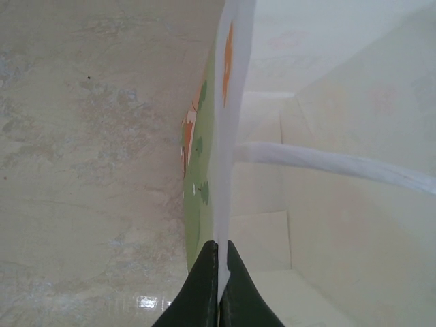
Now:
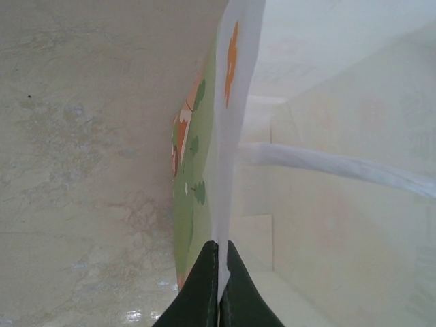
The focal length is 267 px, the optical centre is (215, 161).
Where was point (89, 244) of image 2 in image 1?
[127, 223]
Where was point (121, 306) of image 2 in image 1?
[150, 288]
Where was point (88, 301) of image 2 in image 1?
[120, 277]
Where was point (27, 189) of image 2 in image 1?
[77, 164]
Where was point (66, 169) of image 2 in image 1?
[114, 150]
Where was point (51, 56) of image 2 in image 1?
[112, 42]
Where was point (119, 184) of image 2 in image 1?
[161, 170]
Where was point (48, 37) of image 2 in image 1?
[112, 23]
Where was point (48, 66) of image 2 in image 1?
[109, 50]
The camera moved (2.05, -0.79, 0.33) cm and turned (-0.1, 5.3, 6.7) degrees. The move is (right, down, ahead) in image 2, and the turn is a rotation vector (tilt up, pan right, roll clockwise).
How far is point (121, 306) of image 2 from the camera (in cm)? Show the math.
Match in image 1: (150, 288)
Lens distortion: small
Corrected for the turn = (150, 288) rotated by (0.1, -5.3, -6.7) degrees = (139, 299)
Parallax in x = 139 − 121 = 18 px
Pixels from centre = 139 − 215 = -76 px
Depth = (focal length × move right − pixels from centre × move ahead) ÷ parallax = (267 × 2.05 − (-76) × 0.33) ÷ 18 = (547.35 − (-25.08)) ÷ 18 = 572.43 ÷ 18 = 31.8 cm
